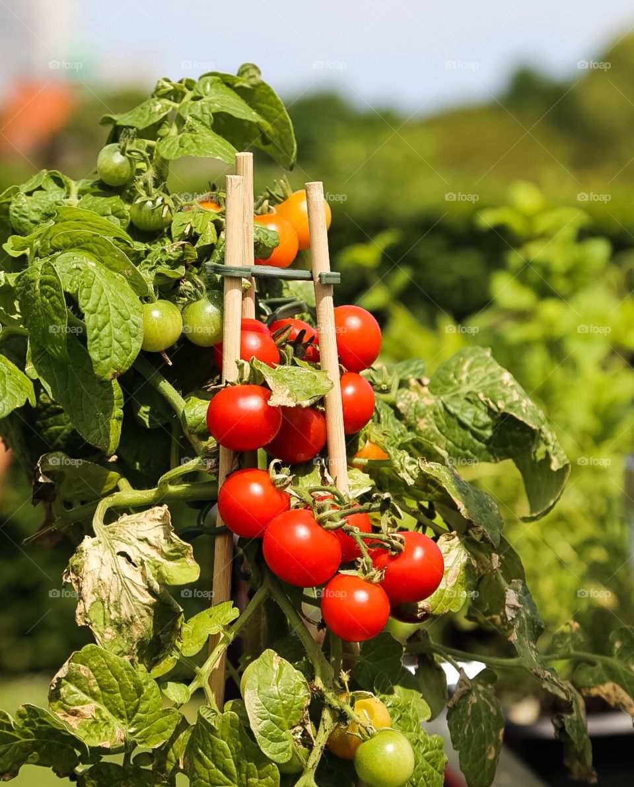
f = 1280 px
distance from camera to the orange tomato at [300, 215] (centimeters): 55
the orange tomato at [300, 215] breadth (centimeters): 2
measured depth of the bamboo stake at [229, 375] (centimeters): 49
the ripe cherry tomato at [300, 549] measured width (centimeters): 3
